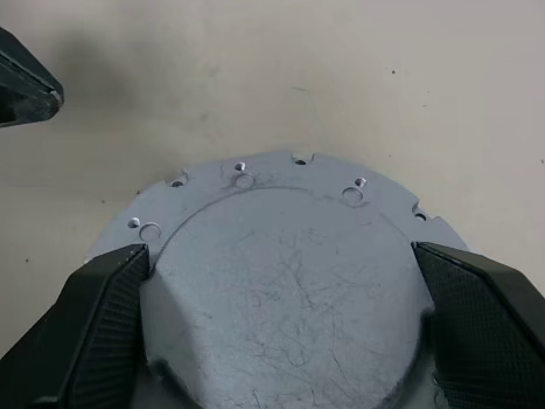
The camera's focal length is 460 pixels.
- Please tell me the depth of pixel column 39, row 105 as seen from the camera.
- From where the picture was taken, pixel column 39, row 105 is about 10.2 centimeters away.
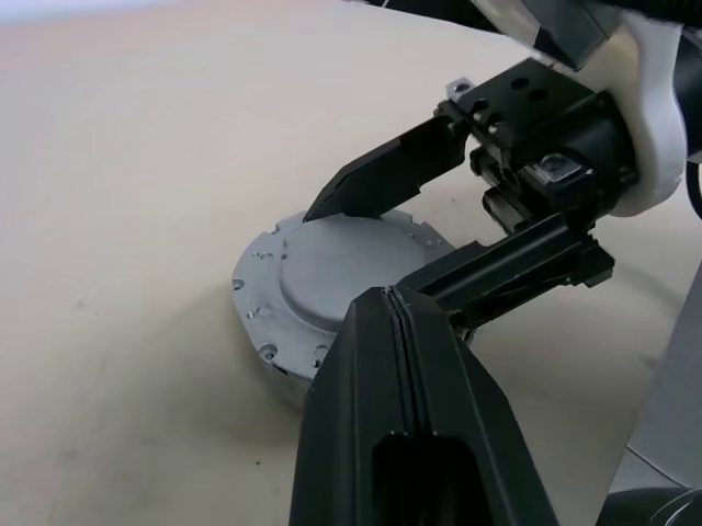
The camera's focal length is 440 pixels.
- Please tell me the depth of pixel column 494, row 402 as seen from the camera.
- From where the picture was taken, pixel column 494, row 402 is about 6.3 centimeters away.
